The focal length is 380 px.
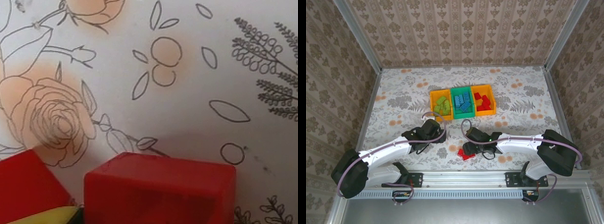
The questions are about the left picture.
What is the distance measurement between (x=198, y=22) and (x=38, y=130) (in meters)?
0.059

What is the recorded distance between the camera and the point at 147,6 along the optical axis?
10.3 cm

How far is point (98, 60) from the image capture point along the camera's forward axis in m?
0.111

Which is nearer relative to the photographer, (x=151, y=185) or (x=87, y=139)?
(x=151, y=185)

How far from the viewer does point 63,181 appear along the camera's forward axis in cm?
12.2

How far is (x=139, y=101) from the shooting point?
108 millimetres

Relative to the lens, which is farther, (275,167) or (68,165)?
(68,165)

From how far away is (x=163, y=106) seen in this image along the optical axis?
0.106 metres

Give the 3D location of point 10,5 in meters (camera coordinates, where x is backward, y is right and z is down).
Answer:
(-0.119, -0.041, -0.032)

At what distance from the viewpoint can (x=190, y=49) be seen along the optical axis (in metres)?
0.100

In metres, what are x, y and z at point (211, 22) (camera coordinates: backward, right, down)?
(-0.097, 0.016, -0.023)

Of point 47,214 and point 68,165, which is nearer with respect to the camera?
point 47,214

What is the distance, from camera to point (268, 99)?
95 mm

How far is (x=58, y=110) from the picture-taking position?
119mm

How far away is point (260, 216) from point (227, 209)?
0.017 meters

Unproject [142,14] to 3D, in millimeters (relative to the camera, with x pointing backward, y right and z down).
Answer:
(-104, -2, -27)

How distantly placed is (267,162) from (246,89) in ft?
0.064

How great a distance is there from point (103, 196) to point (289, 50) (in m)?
0.056

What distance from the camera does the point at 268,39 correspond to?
0.092 meters
